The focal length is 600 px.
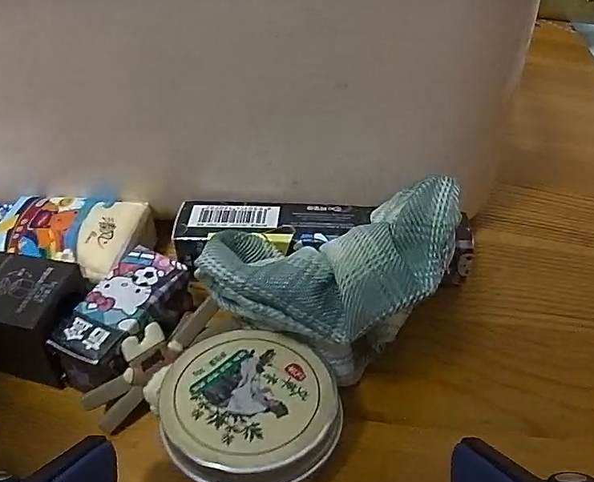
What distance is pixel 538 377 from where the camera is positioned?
0.20 meters

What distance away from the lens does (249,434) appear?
15.7 centimetres

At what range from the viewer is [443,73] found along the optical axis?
0.19 meters

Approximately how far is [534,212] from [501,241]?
31 mm

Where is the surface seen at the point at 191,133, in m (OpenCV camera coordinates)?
(-0.039, -0.041, 0.219)

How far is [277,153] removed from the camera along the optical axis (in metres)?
0.22

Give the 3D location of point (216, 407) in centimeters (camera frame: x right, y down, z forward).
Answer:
(-2.3, 4.7, 16.5)

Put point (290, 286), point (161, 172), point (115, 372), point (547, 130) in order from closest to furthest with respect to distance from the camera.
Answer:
1. point (290, 286)
2. point (115, 372)
3. point (161, 172)
4. point (547, 130)

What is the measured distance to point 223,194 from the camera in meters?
0.24

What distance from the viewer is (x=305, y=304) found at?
0.16 meters

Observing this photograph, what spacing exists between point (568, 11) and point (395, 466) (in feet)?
1.62

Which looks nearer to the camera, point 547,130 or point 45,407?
point 45,407

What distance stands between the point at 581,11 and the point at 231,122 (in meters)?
0.45

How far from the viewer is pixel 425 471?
0.553 feet

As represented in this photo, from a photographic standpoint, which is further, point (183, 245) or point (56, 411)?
point (183, 245)

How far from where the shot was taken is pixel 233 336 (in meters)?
0.19

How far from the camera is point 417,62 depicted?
190 mm

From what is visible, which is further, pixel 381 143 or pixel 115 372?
pixel 381 143

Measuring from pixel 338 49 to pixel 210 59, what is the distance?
0.04 metres

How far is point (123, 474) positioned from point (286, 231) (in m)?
0.10

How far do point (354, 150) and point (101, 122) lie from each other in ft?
0.32

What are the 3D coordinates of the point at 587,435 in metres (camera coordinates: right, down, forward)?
(0.098, 0.063, 0.175)

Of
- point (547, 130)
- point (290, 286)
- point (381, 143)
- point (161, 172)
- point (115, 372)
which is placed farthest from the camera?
point (547, 130)
